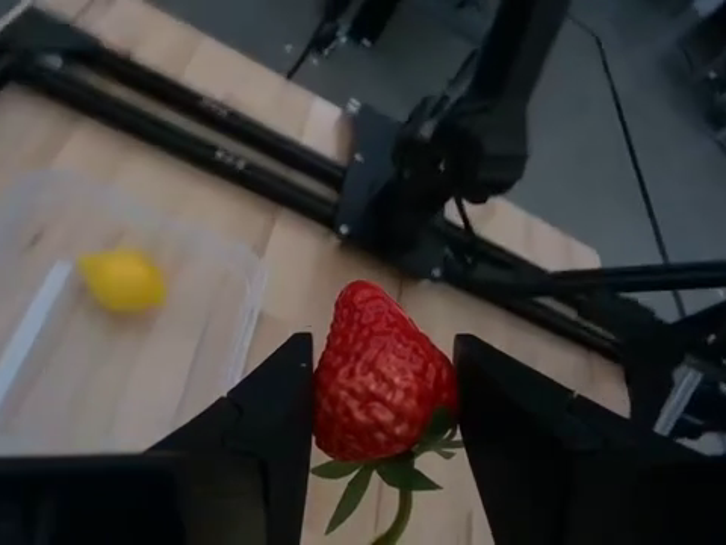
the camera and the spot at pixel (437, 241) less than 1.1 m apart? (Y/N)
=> Y.
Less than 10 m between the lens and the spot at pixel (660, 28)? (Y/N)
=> Y.
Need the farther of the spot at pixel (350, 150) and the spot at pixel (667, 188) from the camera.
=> The spot at pixel (667, 188).
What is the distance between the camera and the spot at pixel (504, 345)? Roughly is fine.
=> 0.54 m.
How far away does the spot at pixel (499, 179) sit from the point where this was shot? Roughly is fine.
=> 0.41 m.
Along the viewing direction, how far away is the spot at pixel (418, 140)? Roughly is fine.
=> 0.43 m.
